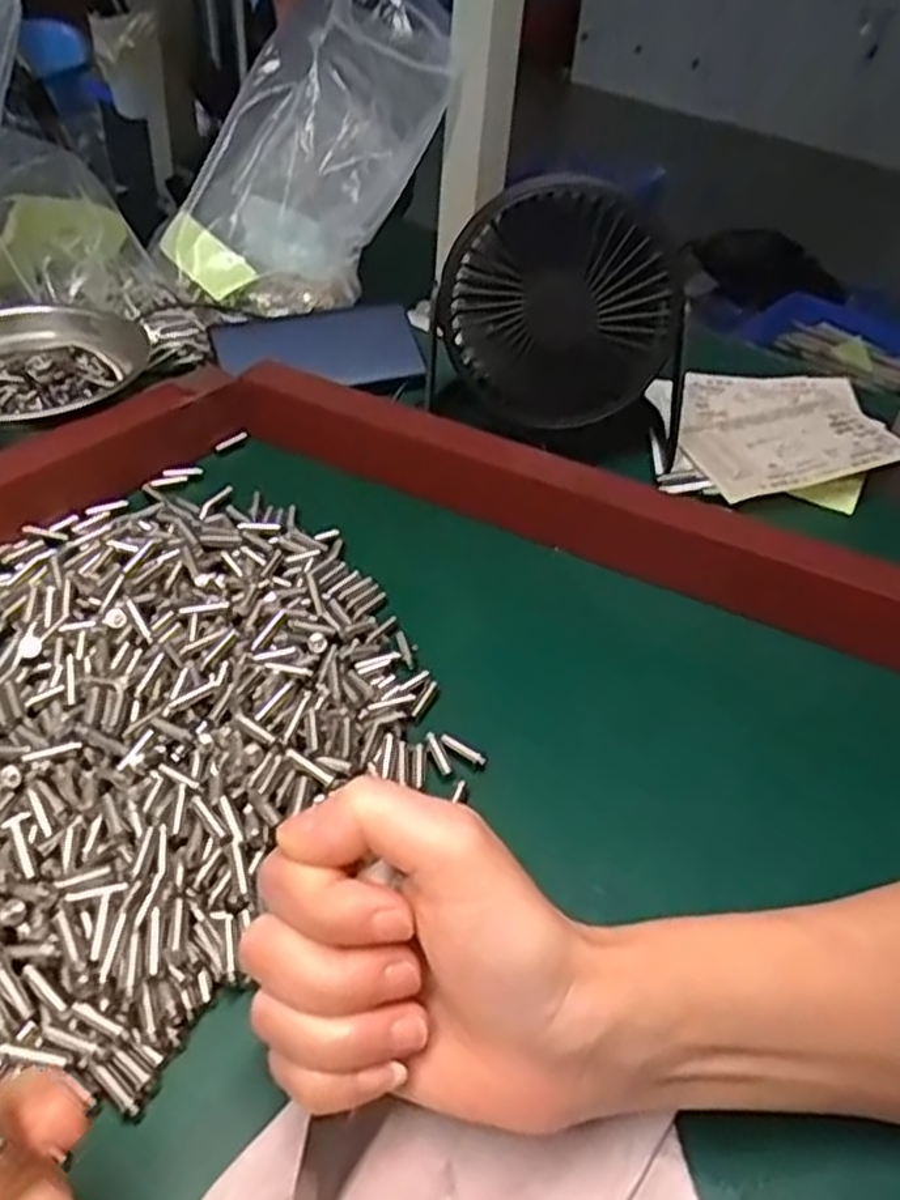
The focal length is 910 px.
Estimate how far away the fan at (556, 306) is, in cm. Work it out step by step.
Opposite edges: (558, 172), (558, 435)
Real span: about 14.4 cm
Span in the image = 435 - 172 = 263 px
Distance from the camera = focal length * real span / span in the image = 910 * 14.4 / 263 = 49.8 cm
